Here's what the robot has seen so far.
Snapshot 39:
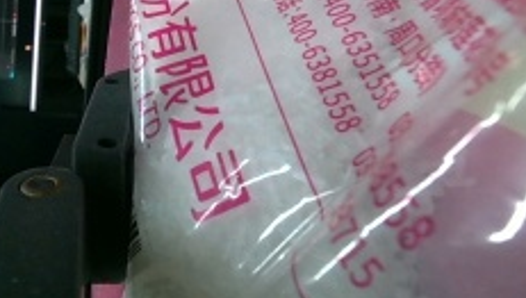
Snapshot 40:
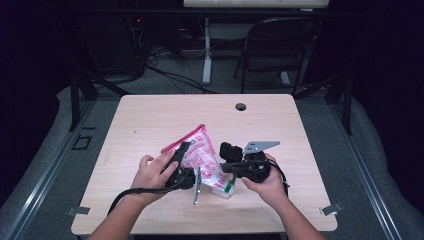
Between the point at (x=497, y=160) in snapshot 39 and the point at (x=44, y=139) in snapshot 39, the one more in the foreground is the point at (x=497, y=160) in snapshot 39.
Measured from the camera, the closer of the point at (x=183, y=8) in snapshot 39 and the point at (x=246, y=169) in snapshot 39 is the point at (x=246, y=169) in snapshot 39.
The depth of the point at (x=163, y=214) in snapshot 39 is 9cm.
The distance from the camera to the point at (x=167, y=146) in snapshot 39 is 9cm.
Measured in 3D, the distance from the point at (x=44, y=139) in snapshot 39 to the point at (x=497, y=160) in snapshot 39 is 168cm.
